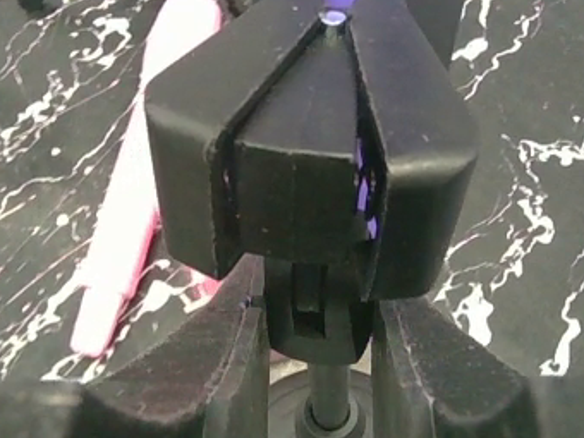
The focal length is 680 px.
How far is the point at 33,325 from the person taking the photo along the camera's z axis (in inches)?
16.15

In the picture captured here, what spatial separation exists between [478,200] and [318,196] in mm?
365

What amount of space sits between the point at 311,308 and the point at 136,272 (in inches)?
11.79

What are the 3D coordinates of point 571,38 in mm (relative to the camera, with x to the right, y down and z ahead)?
(199, -129, 462)

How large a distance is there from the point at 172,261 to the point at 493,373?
0.35 metres

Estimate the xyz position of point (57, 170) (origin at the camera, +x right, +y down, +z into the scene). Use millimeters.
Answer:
(-151, -32, 444)

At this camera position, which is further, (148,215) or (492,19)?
(492,19)

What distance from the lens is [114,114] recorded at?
0.46m

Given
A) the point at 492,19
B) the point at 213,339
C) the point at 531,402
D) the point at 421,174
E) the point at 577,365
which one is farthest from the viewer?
the point at 492,19

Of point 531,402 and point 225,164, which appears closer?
point 531,402

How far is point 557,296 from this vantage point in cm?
40.2

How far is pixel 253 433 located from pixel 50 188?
1.212 ft

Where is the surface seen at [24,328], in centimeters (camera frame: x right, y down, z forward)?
(-15.7, 6.4, 41.0)

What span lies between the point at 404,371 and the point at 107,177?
1.255ft

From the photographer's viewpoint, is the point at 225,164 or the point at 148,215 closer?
the point at 225,164

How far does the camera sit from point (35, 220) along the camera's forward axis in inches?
17.02

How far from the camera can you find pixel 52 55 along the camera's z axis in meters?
0.47

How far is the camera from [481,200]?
42.5 cm

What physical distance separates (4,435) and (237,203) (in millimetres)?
49

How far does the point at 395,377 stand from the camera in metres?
0.09

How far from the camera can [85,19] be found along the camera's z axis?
1.583 ft

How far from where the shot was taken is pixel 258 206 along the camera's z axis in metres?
0.08

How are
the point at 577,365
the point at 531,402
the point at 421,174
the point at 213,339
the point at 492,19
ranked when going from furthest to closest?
the point at 492,19
the point at 577,365
the point at 213,339
the point at 421,174
the point at 531,402
